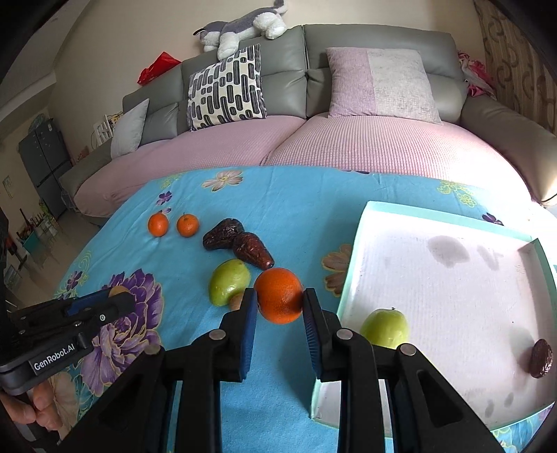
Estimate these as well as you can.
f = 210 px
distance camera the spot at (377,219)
239 mm
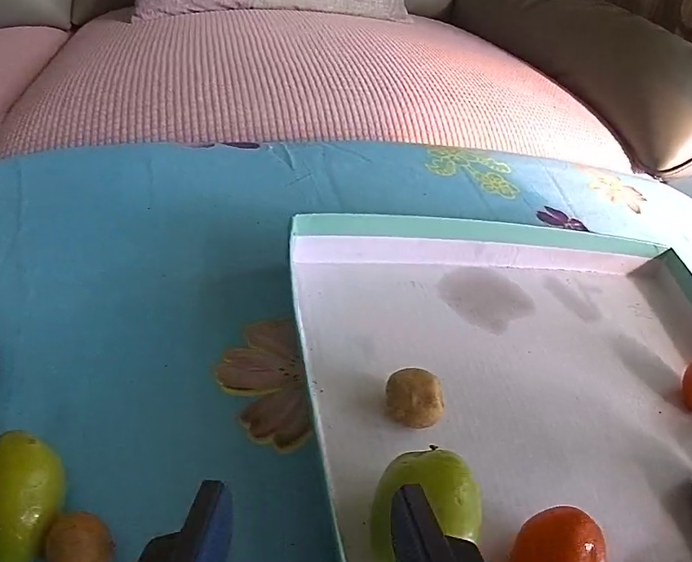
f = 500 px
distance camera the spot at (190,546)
77 mm
